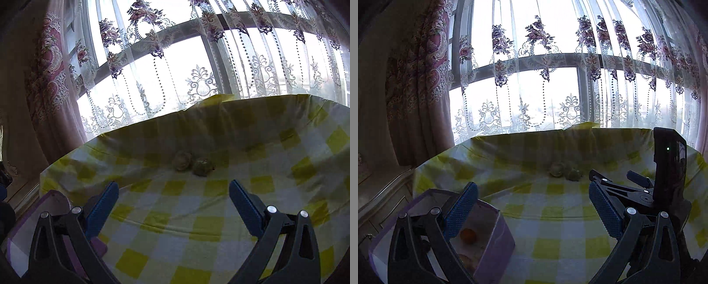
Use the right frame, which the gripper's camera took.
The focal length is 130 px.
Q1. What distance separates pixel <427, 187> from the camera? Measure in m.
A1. 0.283

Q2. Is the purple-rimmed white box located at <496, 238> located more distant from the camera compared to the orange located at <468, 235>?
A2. No.

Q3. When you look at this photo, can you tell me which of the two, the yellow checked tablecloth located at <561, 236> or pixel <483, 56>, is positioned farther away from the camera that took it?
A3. pixel <483, 56>

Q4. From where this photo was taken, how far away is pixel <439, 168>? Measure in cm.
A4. 33.6

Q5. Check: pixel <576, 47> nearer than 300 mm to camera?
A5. No.

